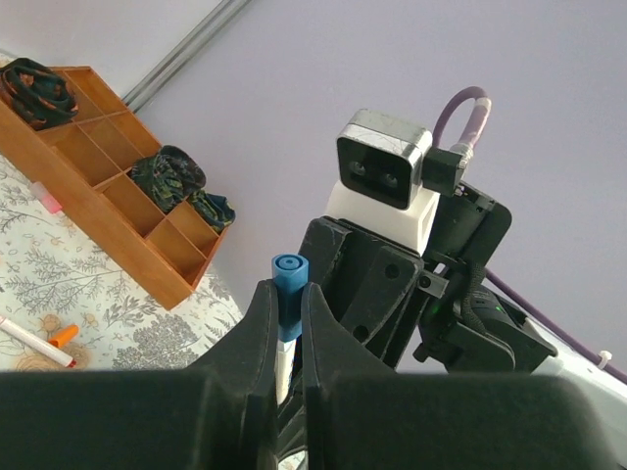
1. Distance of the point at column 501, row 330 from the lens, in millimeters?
290 mm.
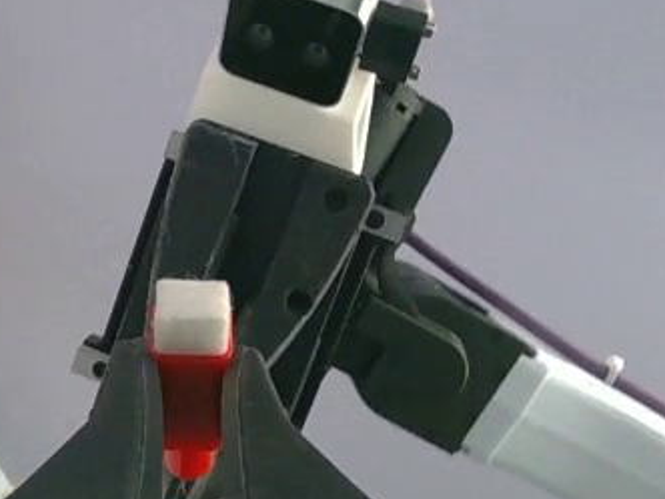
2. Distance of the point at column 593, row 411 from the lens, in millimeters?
390 mm.
